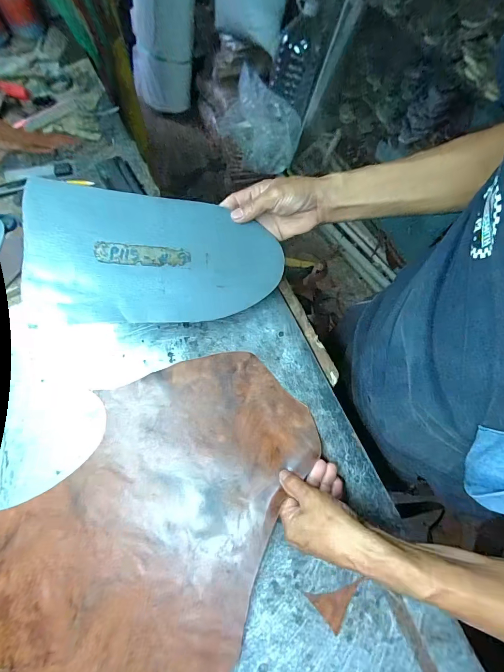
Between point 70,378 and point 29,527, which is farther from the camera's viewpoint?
point 70,378

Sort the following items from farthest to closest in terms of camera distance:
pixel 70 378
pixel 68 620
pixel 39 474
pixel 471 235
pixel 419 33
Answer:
pixel 419 33 → pixel 70 378 → pixel 39 474 → pixel 68 620 → pixel 471 235

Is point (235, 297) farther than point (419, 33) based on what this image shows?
No

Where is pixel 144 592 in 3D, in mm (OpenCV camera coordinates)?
(-120, 286, 357)

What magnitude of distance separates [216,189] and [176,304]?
149.0 centimetres

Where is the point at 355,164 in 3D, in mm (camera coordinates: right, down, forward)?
(530, -878, 1633)

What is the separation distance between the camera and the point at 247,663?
342mm

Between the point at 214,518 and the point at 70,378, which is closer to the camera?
the point at 214,518

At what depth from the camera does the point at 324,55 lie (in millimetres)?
1347

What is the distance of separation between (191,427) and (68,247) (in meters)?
0.262

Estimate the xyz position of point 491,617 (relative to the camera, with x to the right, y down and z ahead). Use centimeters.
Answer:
(18.5, 21.7, 24.6)

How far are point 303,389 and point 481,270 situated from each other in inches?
9.98

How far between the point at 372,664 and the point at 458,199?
527mm

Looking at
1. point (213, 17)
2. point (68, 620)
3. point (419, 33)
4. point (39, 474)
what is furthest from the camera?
point (213, 17)

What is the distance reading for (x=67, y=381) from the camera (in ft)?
1.429

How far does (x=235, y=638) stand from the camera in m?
0.335

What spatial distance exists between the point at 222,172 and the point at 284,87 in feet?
1.494

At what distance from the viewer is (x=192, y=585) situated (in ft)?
1.182

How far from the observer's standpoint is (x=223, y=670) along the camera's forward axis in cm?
32.6

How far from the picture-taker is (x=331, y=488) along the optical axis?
385 millimetres

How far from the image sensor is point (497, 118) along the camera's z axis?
1.061 m

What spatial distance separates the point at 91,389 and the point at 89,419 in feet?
0.129

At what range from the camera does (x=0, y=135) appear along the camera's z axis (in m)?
0.605
